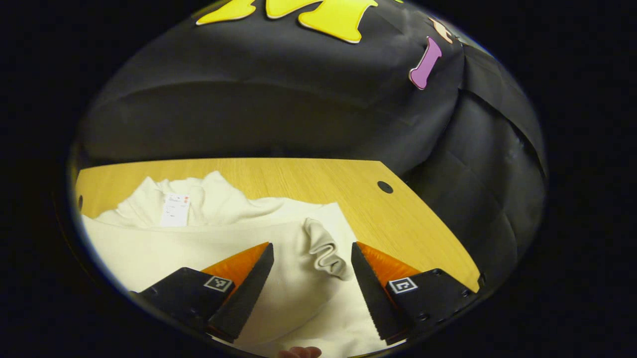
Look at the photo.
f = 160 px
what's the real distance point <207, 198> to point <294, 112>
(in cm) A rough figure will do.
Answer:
The distance is about 27 centimetres.
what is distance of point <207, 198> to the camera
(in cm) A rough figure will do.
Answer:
20 centimetres from the camera.
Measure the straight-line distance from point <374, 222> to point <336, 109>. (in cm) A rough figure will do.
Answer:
It comes to 31 centimetres.
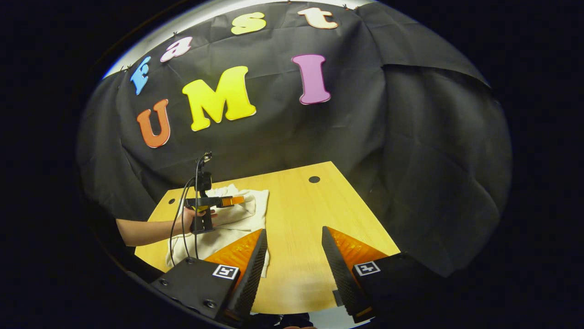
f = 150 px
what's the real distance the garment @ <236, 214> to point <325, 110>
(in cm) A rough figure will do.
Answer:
The distance is about 67 centimetres.
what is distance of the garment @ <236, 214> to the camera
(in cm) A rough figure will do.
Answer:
50 centimetres from the camera.
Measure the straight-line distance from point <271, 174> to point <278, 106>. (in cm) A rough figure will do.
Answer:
It comes to 40 centimetres.
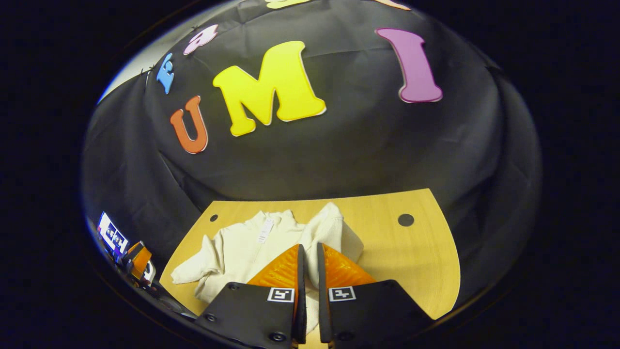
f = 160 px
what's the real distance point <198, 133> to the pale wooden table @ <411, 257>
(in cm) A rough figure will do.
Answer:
The distance is about 96 centimetres.
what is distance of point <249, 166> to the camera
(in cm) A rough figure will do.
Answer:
61 centimetres from the camera.
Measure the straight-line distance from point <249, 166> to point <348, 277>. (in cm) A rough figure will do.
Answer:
It comes to 61 centimetres.
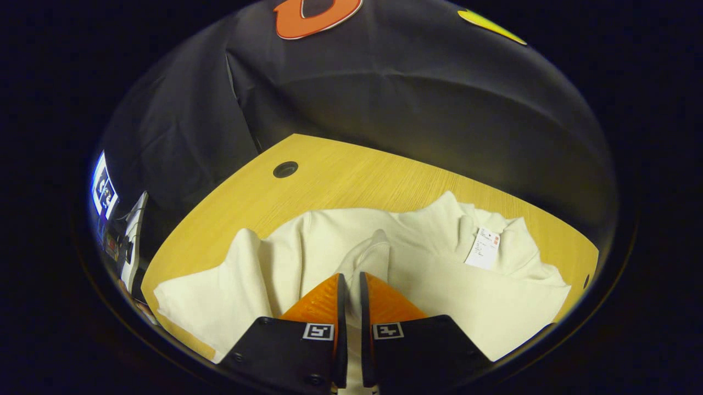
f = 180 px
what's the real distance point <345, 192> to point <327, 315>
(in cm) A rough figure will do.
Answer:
The distance is about 22 centimetres.
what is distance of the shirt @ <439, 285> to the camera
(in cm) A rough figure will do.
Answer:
14 centimetres from the camera.
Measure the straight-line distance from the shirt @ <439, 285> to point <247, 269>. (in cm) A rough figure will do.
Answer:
It comes to 20 centimetres.
